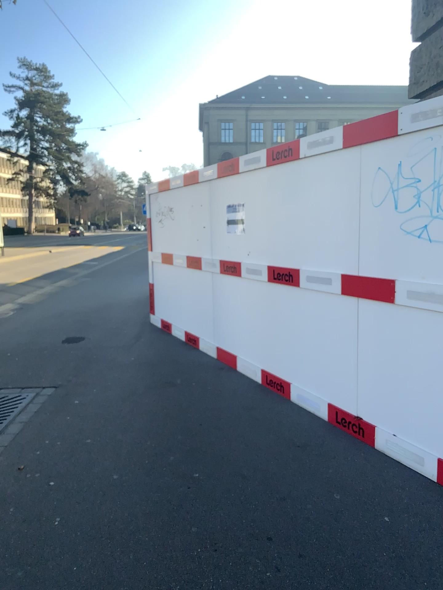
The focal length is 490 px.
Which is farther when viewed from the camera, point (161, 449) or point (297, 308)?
point (297, 308)

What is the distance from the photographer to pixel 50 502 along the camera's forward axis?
8.92 ft

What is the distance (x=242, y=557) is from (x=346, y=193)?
2.32 meters

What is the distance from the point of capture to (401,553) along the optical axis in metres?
2.22

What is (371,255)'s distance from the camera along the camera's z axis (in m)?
3.19

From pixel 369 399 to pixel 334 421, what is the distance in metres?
0.41

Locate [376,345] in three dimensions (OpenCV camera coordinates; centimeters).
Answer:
(101, 37, 321)

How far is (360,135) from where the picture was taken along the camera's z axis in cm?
316

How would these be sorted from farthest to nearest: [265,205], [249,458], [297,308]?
[265,205] → [297,308] → [249,458]

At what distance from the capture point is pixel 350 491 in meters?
2.73

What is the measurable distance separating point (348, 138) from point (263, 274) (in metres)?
1.58

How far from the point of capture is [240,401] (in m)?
4.18

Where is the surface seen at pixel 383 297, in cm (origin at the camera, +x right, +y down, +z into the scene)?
(102, 6, 311)

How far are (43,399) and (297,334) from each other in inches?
90.1

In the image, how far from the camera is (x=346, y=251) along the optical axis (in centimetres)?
343

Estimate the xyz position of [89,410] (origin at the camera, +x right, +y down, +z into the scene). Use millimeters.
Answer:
(-1071, 999, 4047)

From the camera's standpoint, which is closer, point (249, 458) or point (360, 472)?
point (360, 472)

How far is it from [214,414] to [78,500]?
139 cm

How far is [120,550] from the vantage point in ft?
7.55

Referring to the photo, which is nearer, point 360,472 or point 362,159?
point 360,472

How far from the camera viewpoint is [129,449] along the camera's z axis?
3320 mm

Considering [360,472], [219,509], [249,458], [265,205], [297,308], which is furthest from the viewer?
[265,205]

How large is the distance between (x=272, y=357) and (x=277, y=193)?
145 cm
